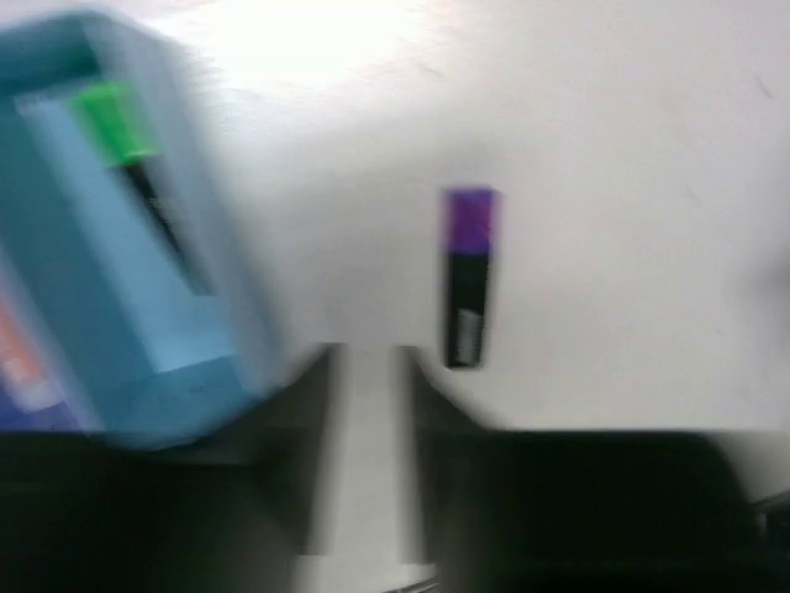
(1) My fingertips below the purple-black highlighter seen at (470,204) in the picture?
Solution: yes
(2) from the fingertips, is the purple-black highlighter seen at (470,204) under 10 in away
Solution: yes
